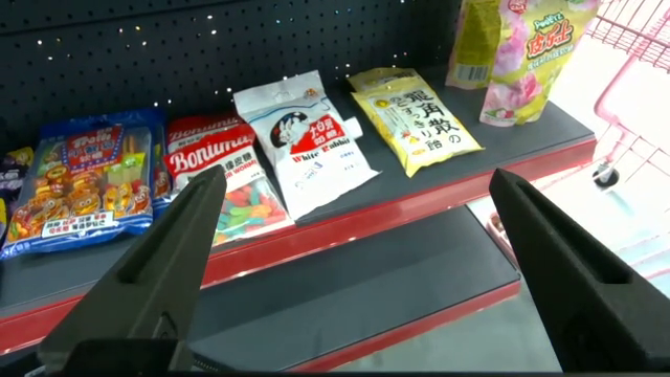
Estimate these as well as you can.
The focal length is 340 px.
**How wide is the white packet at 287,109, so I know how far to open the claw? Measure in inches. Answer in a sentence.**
The width across the white packet at 287,109 works out to 4.8 inches.

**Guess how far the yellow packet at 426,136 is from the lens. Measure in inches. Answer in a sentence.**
The yellow packet at 426,136 sits 20.1 inches from the camera.

